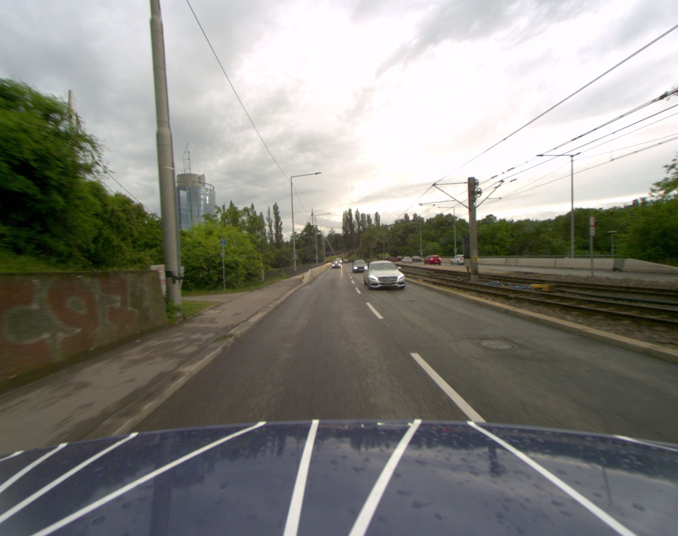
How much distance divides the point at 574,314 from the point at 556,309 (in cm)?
67

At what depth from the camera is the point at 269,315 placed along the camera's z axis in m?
9.49

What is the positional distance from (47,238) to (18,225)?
1.26 meters

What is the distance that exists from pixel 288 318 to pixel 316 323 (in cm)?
119

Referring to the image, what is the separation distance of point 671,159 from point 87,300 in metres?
33.0

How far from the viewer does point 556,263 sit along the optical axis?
99.6 ft

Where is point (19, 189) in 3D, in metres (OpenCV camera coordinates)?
(-5.64, -1.37, 4.86)

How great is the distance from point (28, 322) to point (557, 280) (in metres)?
21.8

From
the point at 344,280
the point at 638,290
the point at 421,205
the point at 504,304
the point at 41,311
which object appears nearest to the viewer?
the point at 41,311

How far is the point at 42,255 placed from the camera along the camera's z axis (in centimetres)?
658

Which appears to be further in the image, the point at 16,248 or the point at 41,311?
the point at 16,248

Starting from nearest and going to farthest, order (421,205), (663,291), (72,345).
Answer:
(72,345), (663,291), (421,205)

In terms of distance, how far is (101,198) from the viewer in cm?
821

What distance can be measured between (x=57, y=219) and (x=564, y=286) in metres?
18.1

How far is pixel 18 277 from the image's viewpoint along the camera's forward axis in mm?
4576

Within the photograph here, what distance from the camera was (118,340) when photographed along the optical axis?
17.6 ft

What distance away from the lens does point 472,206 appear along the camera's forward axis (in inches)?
764

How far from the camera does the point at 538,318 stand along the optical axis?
7444mm

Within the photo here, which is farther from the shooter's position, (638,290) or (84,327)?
(638,290)

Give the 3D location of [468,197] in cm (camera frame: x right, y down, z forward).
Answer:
(802, -450, 1991)

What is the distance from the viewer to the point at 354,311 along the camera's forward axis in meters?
9.92

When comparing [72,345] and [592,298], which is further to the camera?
[592,298]

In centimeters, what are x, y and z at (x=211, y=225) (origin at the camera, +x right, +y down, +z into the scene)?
(-867, -284, 1965)
